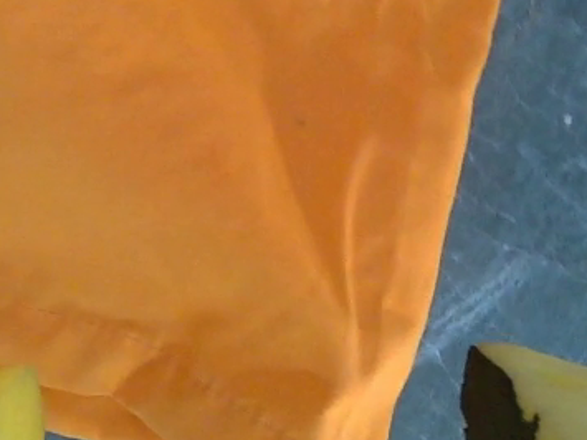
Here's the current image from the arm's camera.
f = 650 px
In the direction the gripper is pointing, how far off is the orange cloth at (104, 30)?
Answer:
The orange cloth at (104, 30): 4.6 in.
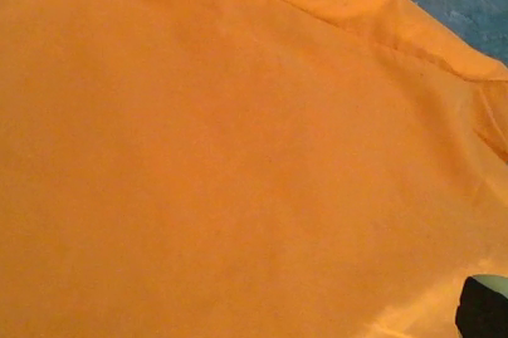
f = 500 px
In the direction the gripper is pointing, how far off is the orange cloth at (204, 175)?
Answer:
The orange cloth at (204, 175): 5.8 in.
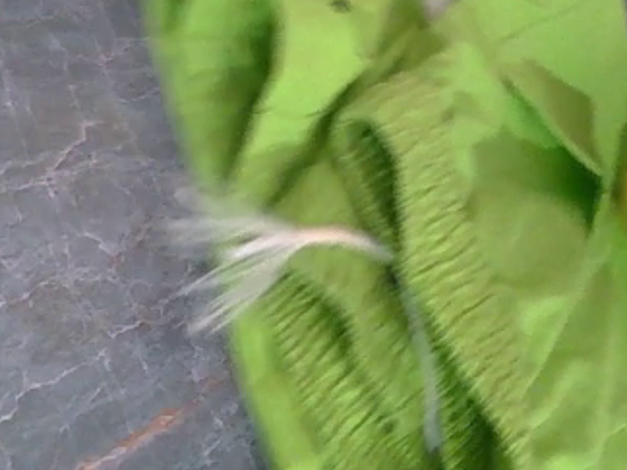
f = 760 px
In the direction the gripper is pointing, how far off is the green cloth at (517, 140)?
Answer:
The green cloth at (517, 140): 9.6 in.
